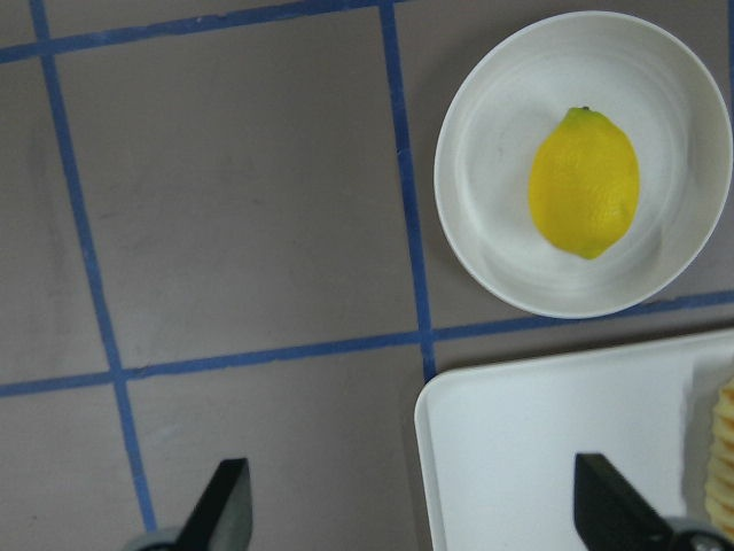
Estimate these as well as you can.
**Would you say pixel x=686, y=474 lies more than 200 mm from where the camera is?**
yes

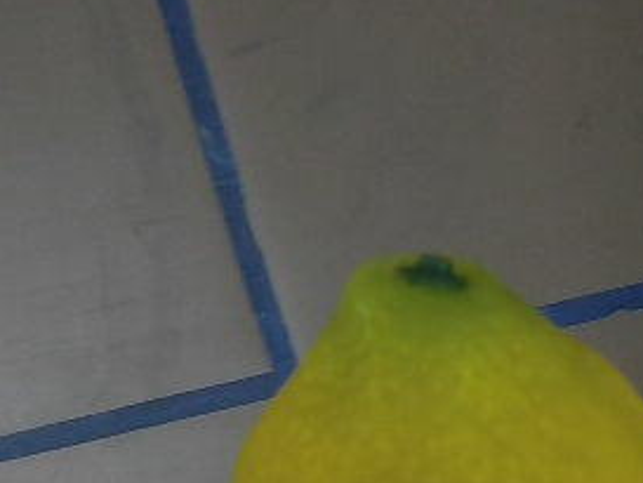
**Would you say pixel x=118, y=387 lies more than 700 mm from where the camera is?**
no

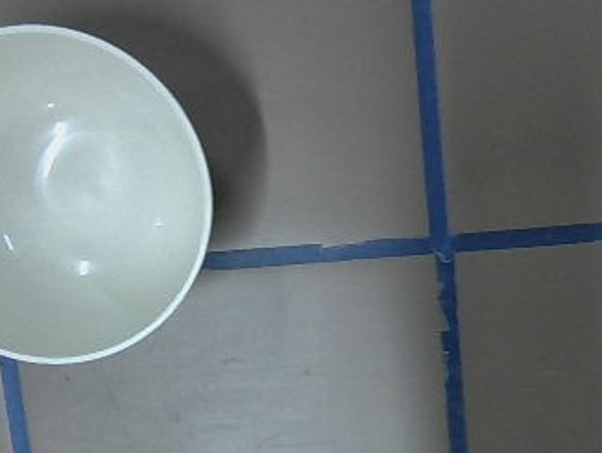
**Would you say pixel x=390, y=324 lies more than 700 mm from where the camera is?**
no

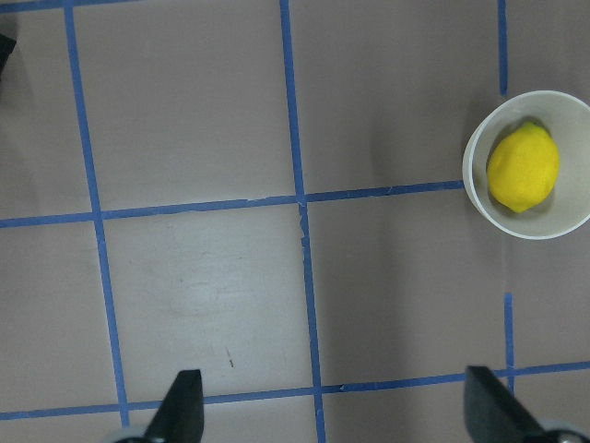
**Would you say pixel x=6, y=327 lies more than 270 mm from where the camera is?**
yes

